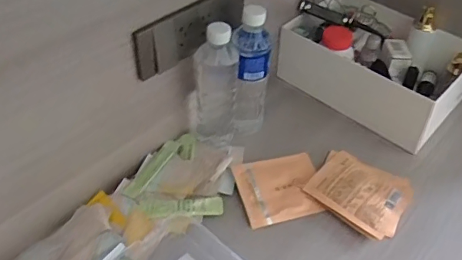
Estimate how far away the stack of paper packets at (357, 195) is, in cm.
68.6
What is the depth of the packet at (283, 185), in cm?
69.3
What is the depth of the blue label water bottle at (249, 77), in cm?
72.9
